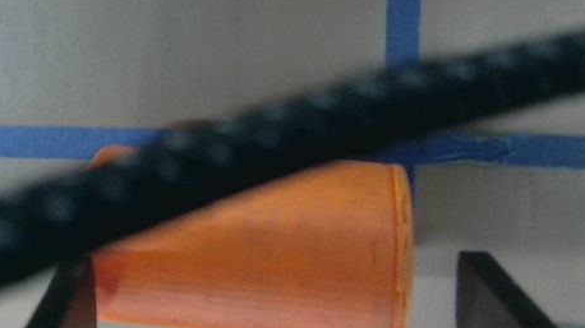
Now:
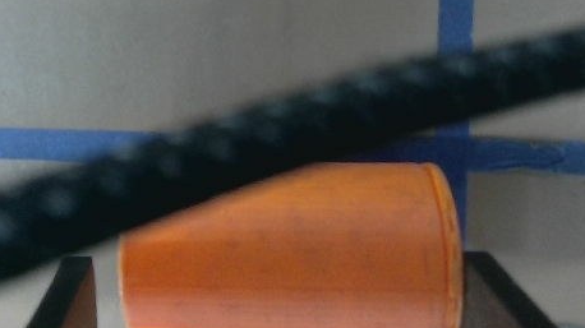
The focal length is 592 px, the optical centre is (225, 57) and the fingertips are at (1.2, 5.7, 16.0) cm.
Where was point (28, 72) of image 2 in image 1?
out of view
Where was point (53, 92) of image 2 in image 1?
out of view
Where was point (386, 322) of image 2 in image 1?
[332, 316]
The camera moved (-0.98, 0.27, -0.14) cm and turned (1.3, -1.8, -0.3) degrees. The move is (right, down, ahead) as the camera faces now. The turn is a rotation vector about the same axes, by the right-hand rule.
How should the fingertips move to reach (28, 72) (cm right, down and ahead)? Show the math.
Same point in image 1: out of view, so can't triangulate
Depth ≈ 19.0 cm
Right of the camera = (x − centre x) × depth / focal length = (28 − 225) × 19.0 / 592 = -6.3 cm
Down from the camera = (y − centre y) × depth / focal length = (72 − 57) × 19.0 / 592 = 0.5 cm
Offset = (right, down, depth) − fingertips = (-6.3, 0.5, 19.0) − (1.2, 5.7, 16.0) = (-7.5, -5.2, 3.0) cm
If I closed now, would that point be between the fingertips? no
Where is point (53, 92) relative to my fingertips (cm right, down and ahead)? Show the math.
Same point in image 1: out of view, so can't triangulate
Depth ≈ 19.0 cm
Right of the camera = (x − centre x) × depth / focal length = (53 − 225) × 19.0 / 592 = -5.5 cm
Down from the camera = (y − centre y) × depth / focal length = (92 − 57) × 19.0 / 592 = 1.1 cm
Offset = (right, down, depth) − fingertips = (-5.5, 1.1, 19.0) − (1.2, 5.7, 16.0) = (-6.7, -4.6, 3.0) cm
If I closed now, would that point be between the fingertips? no
